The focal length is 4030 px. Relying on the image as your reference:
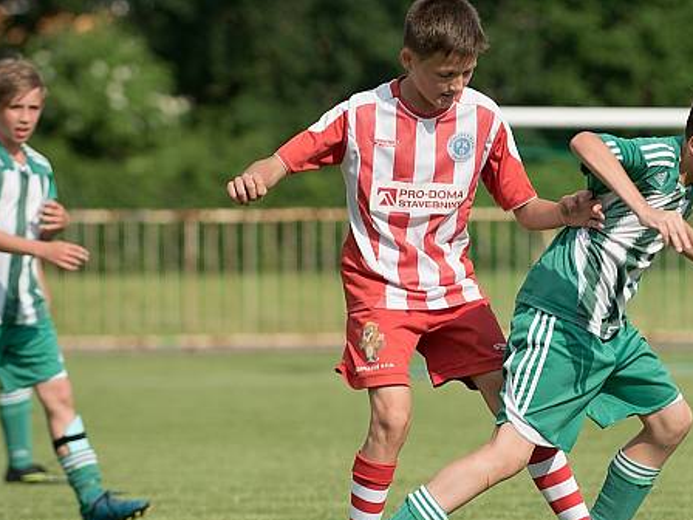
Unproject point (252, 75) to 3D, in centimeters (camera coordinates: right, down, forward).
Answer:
(-162, -320, 6988)

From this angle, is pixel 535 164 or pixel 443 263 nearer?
pixel 443 263

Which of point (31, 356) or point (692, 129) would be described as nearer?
point (692, 129)

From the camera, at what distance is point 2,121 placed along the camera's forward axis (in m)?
15.8

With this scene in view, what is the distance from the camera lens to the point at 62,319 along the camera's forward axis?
4617cm

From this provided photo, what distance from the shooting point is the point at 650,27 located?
69062mm

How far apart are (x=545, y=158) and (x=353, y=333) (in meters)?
27.1

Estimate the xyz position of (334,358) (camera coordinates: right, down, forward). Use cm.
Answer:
(-12, 105, 4291)

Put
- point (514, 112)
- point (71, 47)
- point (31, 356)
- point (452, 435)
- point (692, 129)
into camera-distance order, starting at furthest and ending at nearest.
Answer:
point (71, 47), point (514, 112), point (452, 435), point (31, 356), point (692, 129)

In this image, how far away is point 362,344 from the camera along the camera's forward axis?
38.1 feet

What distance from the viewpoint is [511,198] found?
39.5 ft

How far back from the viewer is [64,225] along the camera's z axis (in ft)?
51.0

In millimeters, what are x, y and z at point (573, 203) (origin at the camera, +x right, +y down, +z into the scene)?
(629, -157, 11178)

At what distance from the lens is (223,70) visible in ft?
228

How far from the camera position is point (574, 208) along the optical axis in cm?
1119

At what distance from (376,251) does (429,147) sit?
34 cm

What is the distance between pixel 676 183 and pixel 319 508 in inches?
234

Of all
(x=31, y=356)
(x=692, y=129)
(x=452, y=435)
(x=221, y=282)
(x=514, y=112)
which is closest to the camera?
(x=692, y=129)

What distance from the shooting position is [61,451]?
16.1 metres

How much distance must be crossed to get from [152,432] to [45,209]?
1009 cm

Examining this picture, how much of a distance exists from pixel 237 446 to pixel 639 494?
11.5 meters

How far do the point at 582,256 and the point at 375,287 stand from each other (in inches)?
23.9

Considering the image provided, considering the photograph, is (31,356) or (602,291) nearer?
(602,291)
